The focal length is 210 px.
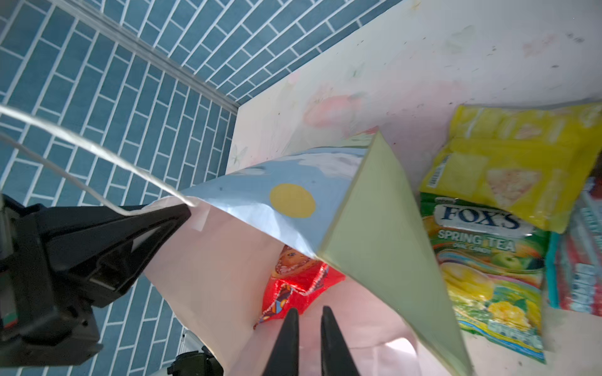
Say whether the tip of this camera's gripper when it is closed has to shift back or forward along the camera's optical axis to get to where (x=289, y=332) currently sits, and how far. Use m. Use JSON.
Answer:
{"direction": "back", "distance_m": 0.018}

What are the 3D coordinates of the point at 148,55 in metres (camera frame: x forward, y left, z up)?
(0.662, 0.493, 0.416)

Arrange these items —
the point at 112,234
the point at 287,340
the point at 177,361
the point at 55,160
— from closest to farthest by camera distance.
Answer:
the point at 287,340, the point at 112,234, the point at 177,361, the point at 55,160

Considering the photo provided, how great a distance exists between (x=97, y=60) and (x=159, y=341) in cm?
77.9

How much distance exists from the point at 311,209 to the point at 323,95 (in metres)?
0.47

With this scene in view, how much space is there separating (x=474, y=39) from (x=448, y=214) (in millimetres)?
268

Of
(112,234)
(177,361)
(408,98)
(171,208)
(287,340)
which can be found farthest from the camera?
(177,361)

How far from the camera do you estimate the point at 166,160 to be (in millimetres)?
695

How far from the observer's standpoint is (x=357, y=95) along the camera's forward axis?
0.46 metres

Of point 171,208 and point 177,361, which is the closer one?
point 171,208

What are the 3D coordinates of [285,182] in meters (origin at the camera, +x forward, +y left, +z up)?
(0.161, 0.015, 0.010)

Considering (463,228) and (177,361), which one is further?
(177,361)

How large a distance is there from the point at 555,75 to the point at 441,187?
18.1cm

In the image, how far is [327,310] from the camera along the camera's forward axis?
94 mm

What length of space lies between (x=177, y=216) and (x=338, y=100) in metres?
0.43

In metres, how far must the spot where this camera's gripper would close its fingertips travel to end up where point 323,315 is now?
0.01

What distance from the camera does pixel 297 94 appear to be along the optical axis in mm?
605

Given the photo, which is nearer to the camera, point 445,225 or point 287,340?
point 287,340

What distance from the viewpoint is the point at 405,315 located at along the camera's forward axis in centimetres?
10.4

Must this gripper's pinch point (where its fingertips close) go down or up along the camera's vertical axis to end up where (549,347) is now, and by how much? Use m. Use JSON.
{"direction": "down", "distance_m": 0.095}

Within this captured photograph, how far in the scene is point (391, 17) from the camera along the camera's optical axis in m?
0.45

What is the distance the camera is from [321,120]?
1.685ft

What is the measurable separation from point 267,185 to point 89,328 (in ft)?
0.45

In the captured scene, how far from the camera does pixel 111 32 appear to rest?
1.962 feet

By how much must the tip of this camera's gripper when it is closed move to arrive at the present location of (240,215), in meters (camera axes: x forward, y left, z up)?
(0.042, 0.041, 0.039)

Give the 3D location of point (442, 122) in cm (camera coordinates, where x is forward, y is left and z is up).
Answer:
(33.3, -21.4, 10.9)

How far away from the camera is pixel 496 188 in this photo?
0.23 m
